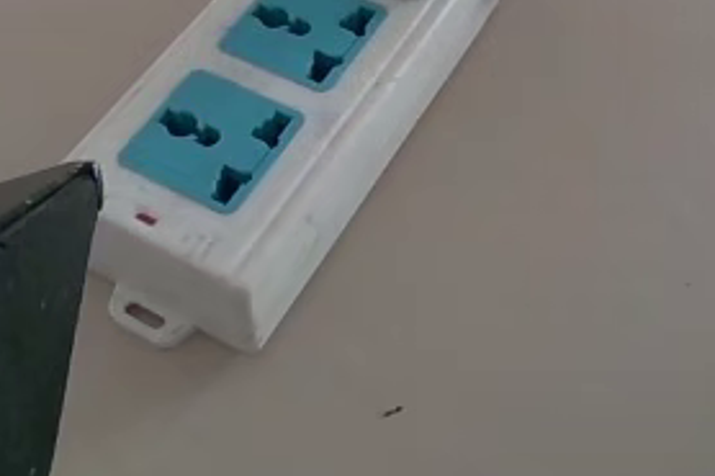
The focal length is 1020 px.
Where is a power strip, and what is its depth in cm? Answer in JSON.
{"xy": [240, 155], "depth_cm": 24.7}
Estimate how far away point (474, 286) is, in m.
0.26
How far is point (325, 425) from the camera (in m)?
0.24
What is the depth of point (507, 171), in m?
0.28
